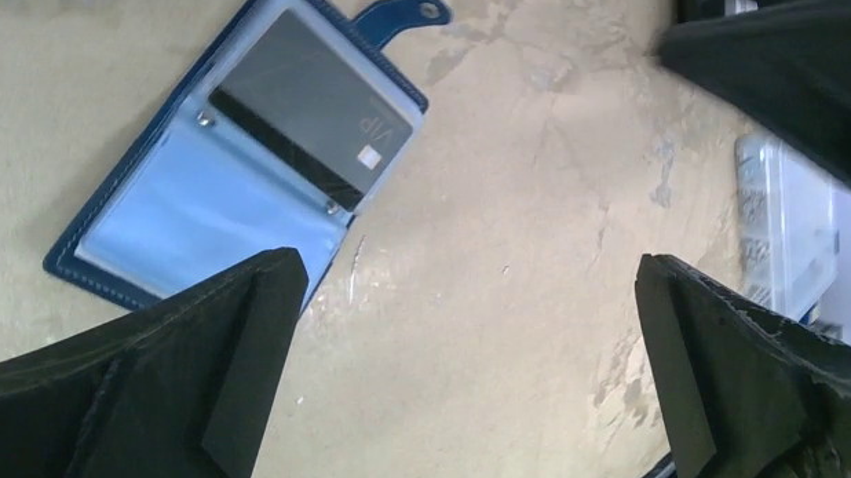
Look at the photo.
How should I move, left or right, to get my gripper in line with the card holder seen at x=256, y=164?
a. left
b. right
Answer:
a. left
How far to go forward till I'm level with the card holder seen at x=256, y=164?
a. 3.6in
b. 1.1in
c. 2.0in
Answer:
a. 3.6in
